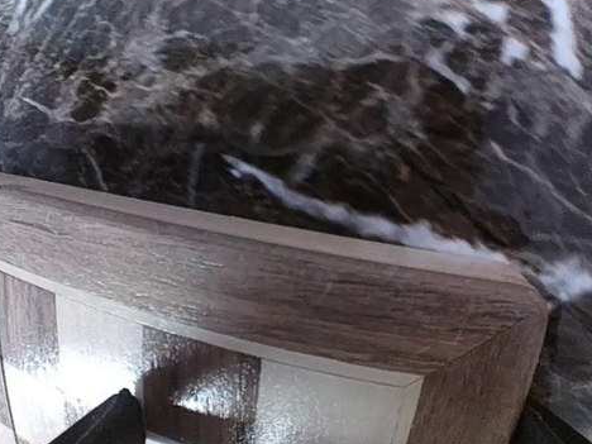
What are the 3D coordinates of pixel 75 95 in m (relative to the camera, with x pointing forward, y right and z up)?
(0.124, -0.072, 0.040)

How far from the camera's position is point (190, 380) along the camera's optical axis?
3.69 inches

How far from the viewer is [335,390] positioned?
85 millimetres

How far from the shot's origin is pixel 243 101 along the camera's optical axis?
0.109 meters

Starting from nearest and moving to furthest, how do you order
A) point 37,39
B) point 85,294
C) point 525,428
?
1. point 525,428
2. point 85,294
3. point 37,39

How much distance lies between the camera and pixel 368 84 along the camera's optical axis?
0.326 ft

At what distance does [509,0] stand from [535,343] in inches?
3.13

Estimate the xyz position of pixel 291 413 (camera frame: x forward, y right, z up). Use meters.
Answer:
(0.088, -0.001, -0.041)

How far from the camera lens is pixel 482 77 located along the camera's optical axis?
9.1 cm

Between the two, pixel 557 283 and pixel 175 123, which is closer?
pixel 557 283

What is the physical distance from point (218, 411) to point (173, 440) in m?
0.018

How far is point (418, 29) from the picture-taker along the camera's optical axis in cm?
9.4

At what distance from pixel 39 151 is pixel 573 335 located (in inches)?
6.77

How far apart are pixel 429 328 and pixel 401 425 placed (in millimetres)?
23

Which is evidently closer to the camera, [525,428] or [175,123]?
[525,428]

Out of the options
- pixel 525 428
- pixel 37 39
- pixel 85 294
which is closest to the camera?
pixel 525 428

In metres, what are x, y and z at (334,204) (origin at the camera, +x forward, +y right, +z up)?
(0.105, 0.009, 0.004)

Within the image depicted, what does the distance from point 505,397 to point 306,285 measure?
0.157 ft

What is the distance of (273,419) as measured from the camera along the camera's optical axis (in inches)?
3.51

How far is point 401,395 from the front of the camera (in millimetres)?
82

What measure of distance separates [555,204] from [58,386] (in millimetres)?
142

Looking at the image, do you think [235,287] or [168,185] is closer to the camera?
[235,287]

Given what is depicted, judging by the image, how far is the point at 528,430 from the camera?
7.8 centimetres
